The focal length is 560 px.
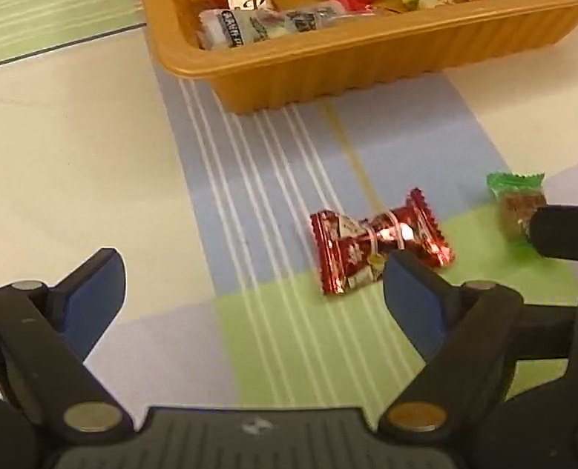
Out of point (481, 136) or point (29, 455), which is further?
point (481, 136)

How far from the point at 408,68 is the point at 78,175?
0.556 ft

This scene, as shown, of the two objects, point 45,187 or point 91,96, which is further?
point 91,96

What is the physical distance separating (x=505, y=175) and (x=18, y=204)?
8.72 inches

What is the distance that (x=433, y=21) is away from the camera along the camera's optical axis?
210 mm

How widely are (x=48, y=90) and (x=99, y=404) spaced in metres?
0.247

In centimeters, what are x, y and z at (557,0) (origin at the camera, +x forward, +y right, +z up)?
(22.3, 13.0, 10.4)

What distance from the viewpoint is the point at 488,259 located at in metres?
0.227

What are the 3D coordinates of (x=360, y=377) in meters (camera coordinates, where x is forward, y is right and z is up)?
(0.202, 0.027, -0.054)

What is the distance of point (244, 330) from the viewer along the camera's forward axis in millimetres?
210

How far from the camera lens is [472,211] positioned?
240 mm

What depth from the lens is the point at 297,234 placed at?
233 mm

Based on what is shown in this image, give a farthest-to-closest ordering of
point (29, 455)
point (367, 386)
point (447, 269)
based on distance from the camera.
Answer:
1. point (447, 269)
2. point (367, 386)
3. point (29, 455)

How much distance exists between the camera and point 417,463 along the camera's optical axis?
0.059 metres

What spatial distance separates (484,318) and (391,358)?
120 millimetres

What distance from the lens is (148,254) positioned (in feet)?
0.738

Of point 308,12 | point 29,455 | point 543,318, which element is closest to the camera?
point 29,455

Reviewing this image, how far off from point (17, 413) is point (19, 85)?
0.848 feet

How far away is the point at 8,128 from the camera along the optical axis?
0.834 feet

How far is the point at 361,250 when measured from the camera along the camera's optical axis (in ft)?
0.698

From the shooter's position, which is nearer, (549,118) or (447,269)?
(447,269)

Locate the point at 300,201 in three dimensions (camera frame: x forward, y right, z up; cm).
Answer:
(24.1, 0.5, 1.4)

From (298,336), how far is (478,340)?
0.427ft
